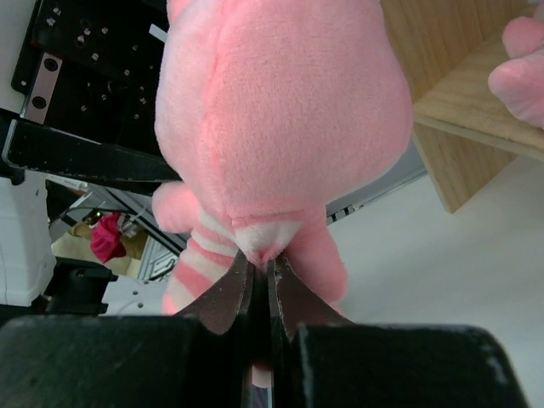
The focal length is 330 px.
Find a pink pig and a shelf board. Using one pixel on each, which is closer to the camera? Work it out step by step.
Pink pig: pixel (284, 104), depth ≈ 10.7 cm
Shelf board: pixel (460, 106), depth ≈ 36.4 cm
Comparison: 10.7 < 36.4
Answer: pink pig
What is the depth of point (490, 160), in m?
0.508
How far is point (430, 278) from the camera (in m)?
0.486
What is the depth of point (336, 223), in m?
0.671
